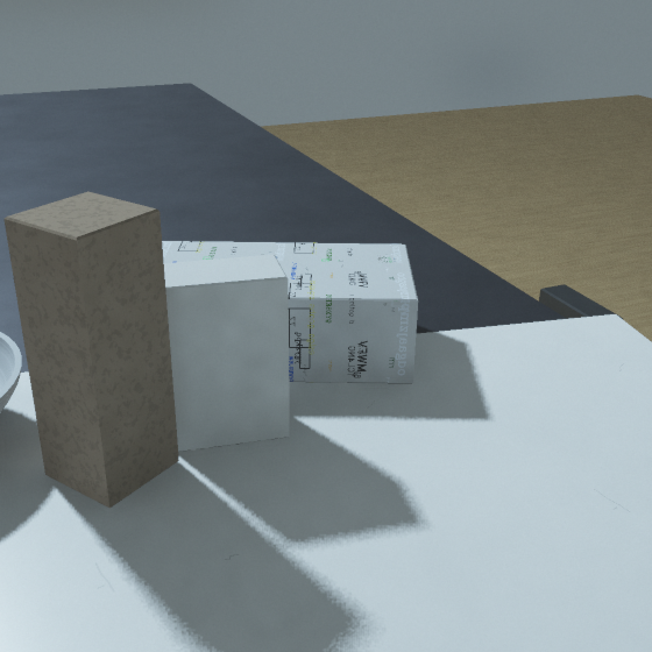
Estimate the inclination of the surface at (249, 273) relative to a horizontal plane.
~0°
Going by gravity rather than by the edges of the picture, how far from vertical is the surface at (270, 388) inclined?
~0°
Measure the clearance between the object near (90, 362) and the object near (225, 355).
~0.4 cm
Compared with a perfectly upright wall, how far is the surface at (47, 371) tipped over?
~0°
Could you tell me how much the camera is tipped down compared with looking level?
~26°
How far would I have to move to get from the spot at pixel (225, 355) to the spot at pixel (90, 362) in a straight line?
~6.7 cm
